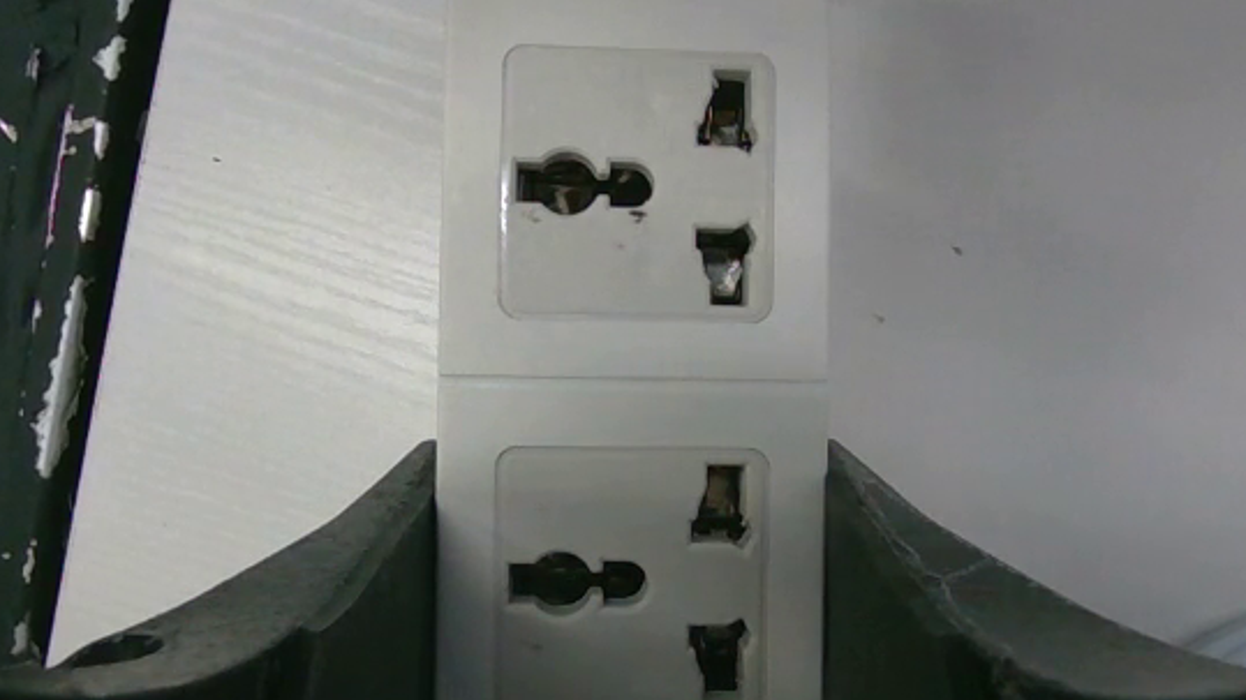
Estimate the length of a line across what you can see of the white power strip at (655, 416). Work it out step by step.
Actual size ~ 4.7 cm
Opposite edges: (441, 414), (827, 419)
Size in pixels = sqrt((827 - 441)**2 + (419 - 414)**2) = 386 px
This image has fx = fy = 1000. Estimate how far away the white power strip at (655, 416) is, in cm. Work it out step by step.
Distance from the camera = focal length * actual size / size in pixels = 1000 * 4.7 / 386 = 12.2 cm
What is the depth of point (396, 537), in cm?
10.5
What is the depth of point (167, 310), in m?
0.22
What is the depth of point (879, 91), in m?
0.20
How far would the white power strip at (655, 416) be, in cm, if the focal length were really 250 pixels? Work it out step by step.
Distance from the camera = focal length * actual size / size in pixels = 250 * 4.7 / 386 = 3.0 cm
